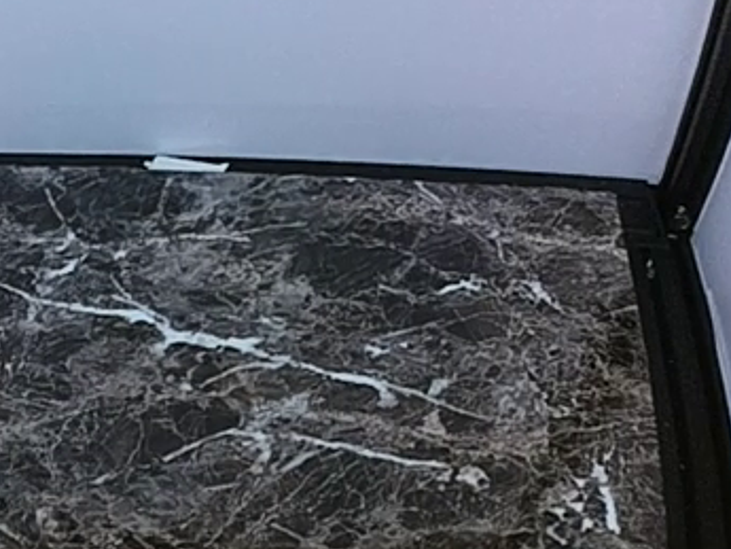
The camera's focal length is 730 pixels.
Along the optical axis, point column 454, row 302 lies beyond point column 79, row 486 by 8.5 centimetres.
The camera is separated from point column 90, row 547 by 32.6 centimetres.
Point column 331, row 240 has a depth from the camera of 46.3 centimetres.
